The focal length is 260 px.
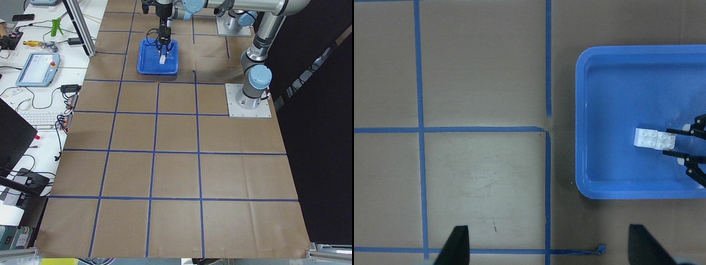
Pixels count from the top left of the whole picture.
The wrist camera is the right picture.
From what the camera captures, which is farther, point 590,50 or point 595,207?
point 595,207

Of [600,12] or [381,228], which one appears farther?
[381,228]

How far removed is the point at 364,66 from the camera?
19.36 inches

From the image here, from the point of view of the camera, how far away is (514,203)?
19.89 inches

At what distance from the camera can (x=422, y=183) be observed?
0.507 meters

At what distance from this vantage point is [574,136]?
1.610 ft

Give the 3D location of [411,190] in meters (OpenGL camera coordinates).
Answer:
(-0.231, -0.114, -0.509)

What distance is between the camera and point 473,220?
0.510 m

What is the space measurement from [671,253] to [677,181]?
0.141 meters

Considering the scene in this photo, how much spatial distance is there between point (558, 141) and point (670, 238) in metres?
0.287

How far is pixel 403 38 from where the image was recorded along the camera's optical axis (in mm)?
485

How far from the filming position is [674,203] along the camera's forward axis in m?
0.496

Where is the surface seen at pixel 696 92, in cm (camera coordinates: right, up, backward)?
(30.4, 7.4, -47.7)

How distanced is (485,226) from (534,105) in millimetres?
253

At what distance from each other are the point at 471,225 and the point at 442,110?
230 millimetres

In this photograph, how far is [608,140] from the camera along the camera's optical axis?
48.8cm
